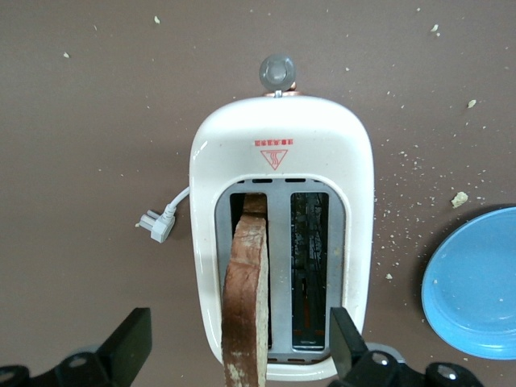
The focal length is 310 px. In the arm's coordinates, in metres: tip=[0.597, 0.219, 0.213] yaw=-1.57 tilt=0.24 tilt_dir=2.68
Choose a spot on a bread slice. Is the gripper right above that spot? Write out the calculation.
Bread slice: pixel (245, 302)
Where the gripper would land: (241, 315)
Error right in the image ≈ 0.004 m
Error up in the image ≈ 0.010 m
Image right, in the arm's axes = (cos(yaw), sin(yaw)) = (cos(-1.57), sin(-1.57)) = (0.001, -1.000)
Image up, in the arm's axes = (-sin(yaw), cos(yaw)) = (1.000, 0.001)
Move = error right × image right + error up × image up = 0.004 × (0.001, -1.000) + 0.010 × (1.000, 0.001) = (0.010, -0.004) m
New position = tip + move = (0.597, 0.219) + (0.010, -0.004) = (0.607, 0.215) m
Distance to move = √(0.010² + (-0.004)²) = 0.011 m
Lined up (within 0.02 m)? 0.011 < 0.02, so yes
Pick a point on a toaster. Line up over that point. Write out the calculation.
Toaster: pixel (279, 233)
Where the gripper would land: (241, 315)
Error right in the image ≈ 0.017 m
Error up in the image ≈ 0.019 m
Image right, in the arm's axes = (cos(yaw), sin(yaw)) = (cos(-1.57), sin(-1.57)) = (0.001, -1.000)
Image up, in the arm's axes = (-sin(yaw), cos(yaw)) = (1.000, 0.001)
Move = error right × image right + error up × image up = 0.017 × (0.001, -1.000) + 0.019 × (1.000, 0.001) = (0.019, -0.017) m
New position = tip + move = (0.597, 0.219) + (0.019, -0.017) = (0.616, 0.202) m
Distance to move = √(0.019² + (-0.017)²) = 0.025 m
Already lined up (within 0.02 m)? 0.025 ≥ 0.02, so no
